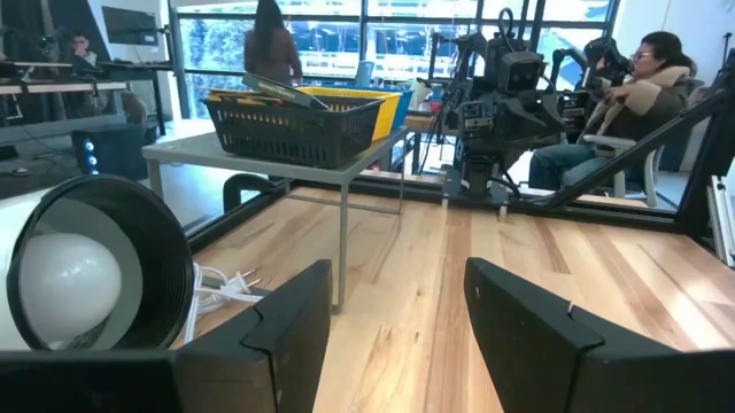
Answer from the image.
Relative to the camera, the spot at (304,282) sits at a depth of 3.4 inches.
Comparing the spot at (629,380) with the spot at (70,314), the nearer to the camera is the spot at (629,380).
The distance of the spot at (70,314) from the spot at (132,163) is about 152.7 inches.
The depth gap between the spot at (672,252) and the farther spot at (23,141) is 96.8 inches.
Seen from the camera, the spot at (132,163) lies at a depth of 135.2 inches.
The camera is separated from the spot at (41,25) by 124.4 inches.
